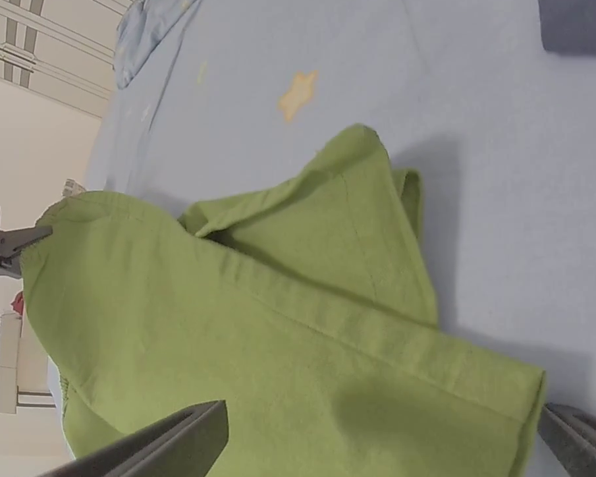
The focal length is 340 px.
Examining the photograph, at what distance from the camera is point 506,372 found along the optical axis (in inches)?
2.93

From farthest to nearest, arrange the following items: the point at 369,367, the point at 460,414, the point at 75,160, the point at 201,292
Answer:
the point at 75,160 > the point at 201,292 > the point at 369,367 > the point at 460,414

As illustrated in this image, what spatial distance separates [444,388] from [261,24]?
31.2cm

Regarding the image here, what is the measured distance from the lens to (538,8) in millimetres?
93

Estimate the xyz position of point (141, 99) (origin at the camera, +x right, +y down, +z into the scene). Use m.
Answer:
(-0.313, -0.264, 0.633)

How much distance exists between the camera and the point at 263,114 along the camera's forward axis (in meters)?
0.220

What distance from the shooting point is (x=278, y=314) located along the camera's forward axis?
137 mm

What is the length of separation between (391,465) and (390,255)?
0.065 m

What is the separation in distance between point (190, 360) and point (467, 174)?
0.160 metres

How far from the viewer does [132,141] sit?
21.62 inches

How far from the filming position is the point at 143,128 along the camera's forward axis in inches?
20.29

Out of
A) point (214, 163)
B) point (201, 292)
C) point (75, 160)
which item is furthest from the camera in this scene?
point (75, 160)

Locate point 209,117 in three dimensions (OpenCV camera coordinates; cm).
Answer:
(-8.0, -10.5, 29.5)

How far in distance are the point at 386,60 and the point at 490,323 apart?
12.7 cm

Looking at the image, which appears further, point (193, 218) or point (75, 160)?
point (75, 160)

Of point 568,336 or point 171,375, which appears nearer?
point 568,336

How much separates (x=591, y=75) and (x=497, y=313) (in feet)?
0.271

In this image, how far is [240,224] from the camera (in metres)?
0.170

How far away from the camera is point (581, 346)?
2.57 inches

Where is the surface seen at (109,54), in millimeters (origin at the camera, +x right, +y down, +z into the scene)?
(-996, -915, 1568)

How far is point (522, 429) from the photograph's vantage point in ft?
0.225

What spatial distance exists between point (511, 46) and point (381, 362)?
122 mm

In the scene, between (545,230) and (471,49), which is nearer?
(545,230)
